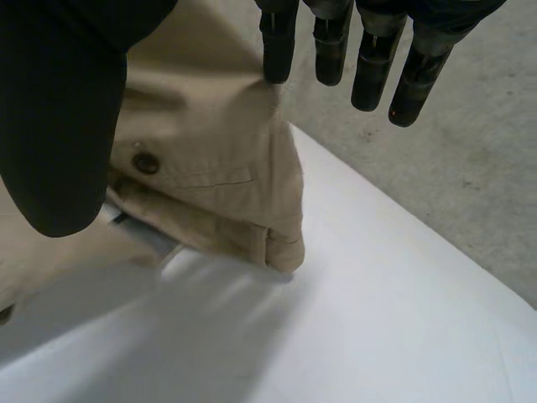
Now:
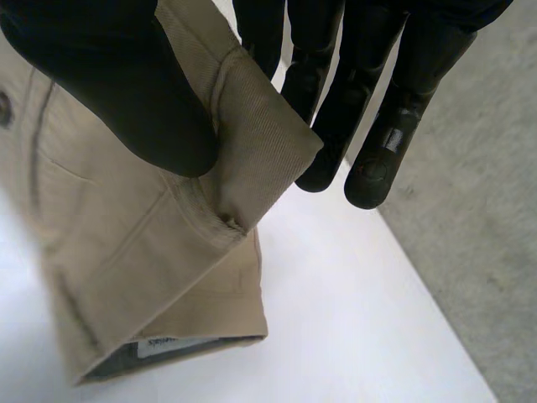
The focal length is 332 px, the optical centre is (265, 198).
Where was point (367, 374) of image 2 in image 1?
[405, 291]
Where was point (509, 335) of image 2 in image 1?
[499, 226]
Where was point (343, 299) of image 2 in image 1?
[354, 234]
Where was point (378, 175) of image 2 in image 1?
moved
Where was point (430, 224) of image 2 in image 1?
[396, 156]
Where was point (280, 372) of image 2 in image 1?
[332, 303]
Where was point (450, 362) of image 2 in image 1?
[462, 269]
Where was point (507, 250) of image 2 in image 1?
[469, 151]
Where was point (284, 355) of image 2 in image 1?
[327, 288]
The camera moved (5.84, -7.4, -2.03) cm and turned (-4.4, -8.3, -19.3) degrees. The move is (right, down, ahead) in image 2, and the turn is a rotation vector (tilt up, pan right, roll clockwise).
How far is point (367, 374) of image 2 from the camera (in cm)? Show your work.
In image 1: (405, 291)
Lens distortion: small
Without the rotation = (405, 291) rotated by (4.4, 8.3, 19.3) degrees = (423, 320)
Disparity in x = 423 − 367 = 56 px
Pixels from centre = 423 − 265 = 158 px
Depth = (focal length × move right − pixels from centre × move ahead) / disparity = (332 × 5.84 − 158 × (-2.03)) / 56 = (1938.88 − (-320.74)) / 56 = 2259.62 / 56 = 40.4 cm
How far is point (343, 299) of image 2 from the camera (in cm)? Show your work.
In image 1: (354, 234)
Lens distortion: small
Without the rotation = (354, 234) rotated by (4.4, 8.3, 19.3) degrees = (392, 247)
Disparity in y = 247 − 299 = -52 px
Pixels from centre = 247 − 198 = 49 px
Depth = (focal length × move down − pixels from centre × move ahead) / disparity = (332 × (-7.4) − 49 × (-2.03)) / (-52) = (-2456.8 − (-99.47)) / (-52) = -2357.33 / (-52) = 45.3 cm
